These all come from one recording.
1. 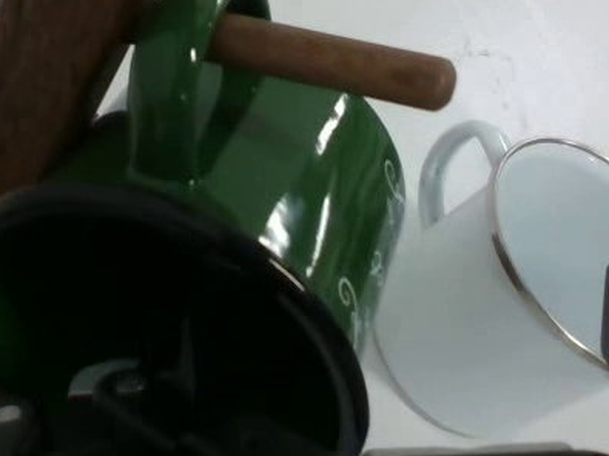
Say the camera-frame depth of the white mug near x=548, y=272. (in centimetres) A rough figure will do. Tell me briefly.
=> Looks like 35 cm.
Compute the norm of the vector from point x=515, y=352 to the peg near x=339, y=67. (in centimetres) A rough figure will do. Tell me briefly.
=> I'd say 16 cm.
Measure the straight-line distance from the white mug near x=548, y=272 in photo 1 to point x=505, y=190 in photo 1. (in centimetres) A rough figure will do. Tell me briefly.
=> approx 5 cm
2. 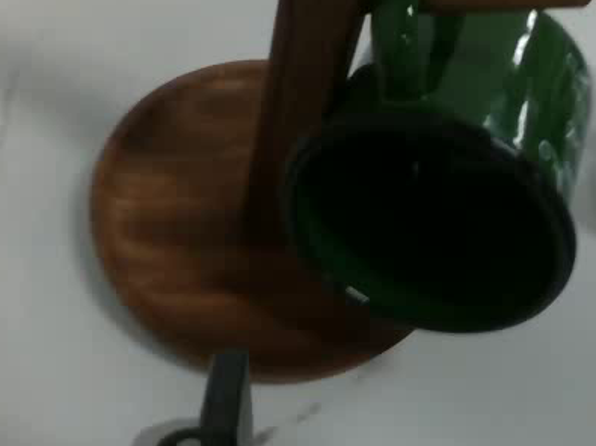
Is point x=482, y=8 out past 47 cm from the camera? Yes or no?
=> No
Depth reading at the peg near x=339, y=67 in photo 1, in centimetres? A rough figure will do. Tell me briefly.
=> Estimated at 16 cm.
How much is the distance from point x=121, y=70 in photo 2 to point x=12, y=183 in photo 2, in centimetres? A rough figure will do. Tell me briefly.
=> Roughly 7 cm.
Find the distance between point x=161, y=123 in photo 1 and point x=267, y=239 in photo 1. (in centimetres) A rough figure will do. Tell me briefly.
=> 3 cm
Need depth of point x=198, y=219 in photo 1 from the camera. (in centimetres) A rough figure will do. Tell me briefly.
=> 16 cm from the camera.
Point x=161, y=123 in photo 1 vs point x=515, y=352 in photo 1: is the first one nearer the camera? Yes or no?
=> Yes
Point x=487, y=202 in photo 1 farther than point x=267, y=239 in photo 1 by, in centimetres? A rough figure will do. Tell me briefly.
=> Something like 13 cm.
